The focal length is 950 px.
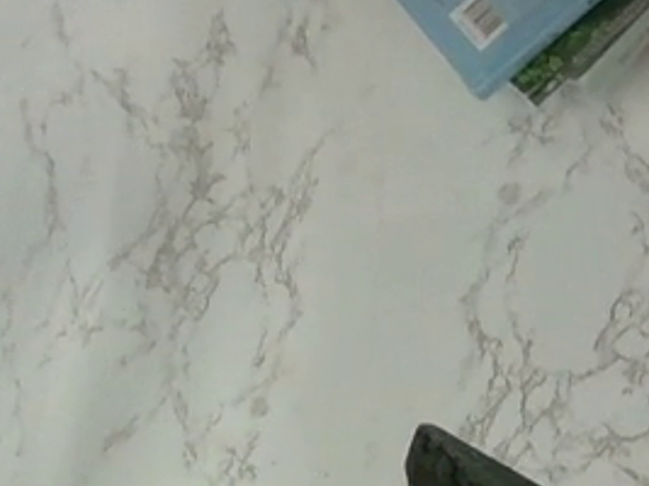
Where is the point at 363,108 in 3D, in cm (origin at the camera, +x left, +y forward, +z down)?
(-2.3, 63.2, -8.6)

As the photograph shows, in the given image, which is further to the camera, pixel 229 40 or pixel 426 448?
pixel 229 40

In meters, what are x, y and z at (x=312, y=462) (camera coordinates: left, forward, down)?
(0.007, 0.559, 0.129)

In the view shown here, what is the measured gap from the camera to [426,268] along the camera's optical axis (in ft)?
1.85

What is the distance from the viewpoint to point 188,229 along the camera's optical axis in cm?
68.6

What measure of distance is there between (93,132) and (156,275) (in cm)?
17.2

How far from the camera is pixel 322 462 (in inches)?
21.83

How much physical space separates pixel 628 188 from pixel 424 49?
0.17m

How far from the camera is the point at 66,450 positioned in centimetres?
68.0

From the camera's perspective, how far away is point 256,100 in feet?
2.27

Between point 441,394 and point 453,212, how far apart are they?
106mm

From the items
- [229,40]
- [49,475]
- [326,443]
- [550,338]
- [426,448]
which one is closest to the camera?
[426,448]

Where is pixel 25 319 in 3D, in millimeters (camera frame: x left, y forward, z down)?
(247, 759, 63)

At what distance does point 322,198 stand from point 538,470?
224 mm

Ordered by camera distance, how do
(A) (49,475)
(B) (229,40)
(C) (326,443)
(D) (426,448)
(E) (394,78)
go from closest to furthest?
(D) (426,448)
(C) (326,443)
(E) (394,78)
(A) (49,475)
(B) (229,40)

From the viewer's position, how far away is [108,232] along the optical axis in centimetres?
73.6

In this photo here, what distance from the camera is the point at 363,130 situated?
2.054 feet

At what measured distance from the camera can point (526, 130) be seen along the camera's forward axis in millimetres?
559

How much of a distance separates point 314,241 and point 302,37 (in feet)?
0.52

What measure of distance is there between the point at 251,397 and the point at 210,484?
62 mm

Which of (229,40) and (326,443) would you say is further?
(229,40)

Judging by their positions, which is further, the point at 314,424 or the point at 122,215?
the point at 122,215

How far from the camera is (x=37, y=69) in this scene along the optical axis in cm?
87.6
